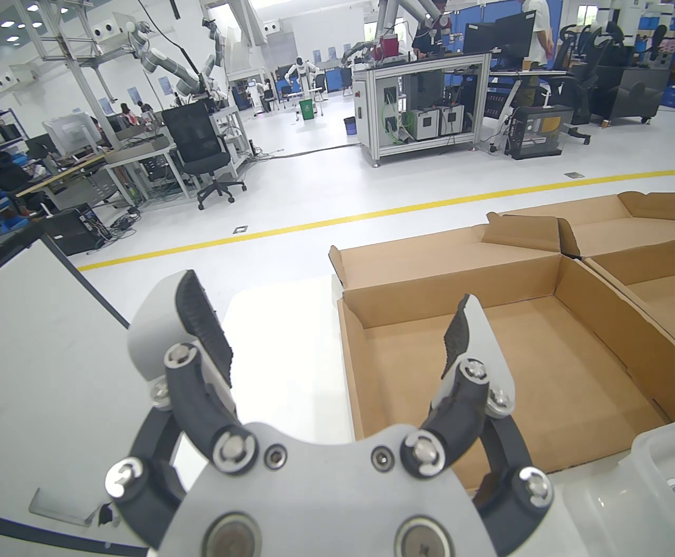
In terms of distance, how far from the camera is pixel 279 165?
348.4 cm

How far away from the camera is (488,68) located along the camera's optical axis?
90.71 inches

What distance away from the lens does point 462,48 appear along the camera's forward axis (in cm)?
268.8

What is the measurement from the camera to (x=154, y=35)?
2774mm

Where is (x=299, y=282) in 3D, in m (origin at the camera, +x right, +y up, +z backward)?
(-0.059, -0.002, -0.502)

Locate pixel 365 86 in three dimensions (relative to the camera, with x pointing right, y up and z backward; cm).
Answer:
(37.1, 198.6, -249.5)

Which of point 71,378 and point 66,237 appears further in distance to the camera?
point 66,237

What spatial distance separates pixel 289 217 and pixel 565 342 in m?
2.19

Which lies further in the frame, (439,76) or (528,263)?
(439,76)

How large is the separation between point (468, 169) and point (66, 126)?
4.62 m

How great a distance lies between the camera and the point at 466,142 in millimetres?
2975

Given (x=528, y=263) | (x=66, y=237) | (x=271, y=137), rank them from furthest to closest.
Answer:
1. (x=271, y=137)
2. (x=66, y=237)
3. (x=528, y=263)

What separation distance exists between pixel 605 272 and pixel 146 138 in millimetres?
4218

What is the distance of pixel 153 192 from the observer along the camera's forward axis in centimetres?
360.5

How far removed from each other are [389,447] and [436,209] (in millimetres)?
2150

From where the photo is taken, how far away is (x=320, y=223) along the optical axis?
209.9cm

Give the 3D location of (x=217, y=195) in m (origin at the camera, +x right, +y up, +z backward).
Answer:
(-1.400, 1.070, -3.108)

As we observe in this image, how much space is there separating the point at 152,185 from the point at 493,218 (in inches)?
175.92

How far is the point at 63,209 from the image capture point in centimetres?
263.0

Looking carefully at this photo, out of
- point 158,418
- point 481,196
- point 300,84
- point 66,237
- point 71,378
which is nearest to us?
point 158,418

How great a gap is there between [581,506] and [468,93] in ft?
12.12

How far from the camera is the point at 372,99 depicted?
2460 mm
